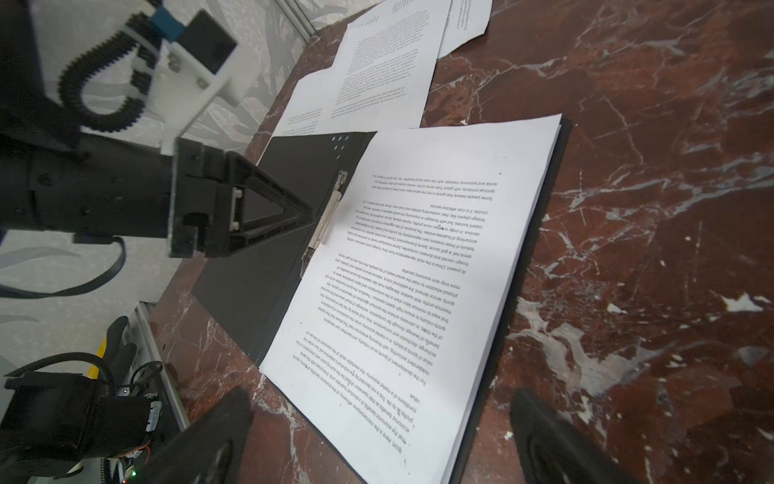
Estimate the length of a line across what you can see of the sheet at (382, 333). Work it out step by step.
Actual size ≈ 29.9 cm
Opposite edges: (344, 456), (447, 127)
Size in the image = √((447 − 344)² + (456 − 127)²) = 345 px
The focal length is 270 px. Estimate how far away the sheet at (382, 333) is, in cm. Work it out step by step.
Depth = focal length × actual size / size in the image = 270 × 29.9 / 345 = 23.4 cm
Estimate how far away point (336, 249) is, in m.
0.31
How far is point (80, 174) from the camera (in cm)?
14.8
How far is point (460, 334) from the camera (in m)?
0.20
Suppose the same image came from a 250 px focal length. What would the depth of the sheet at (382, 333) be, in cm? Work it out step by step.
Depth = focal length × actual size / size in the image = 250 × 29.9 / 345 = 21.7 cm
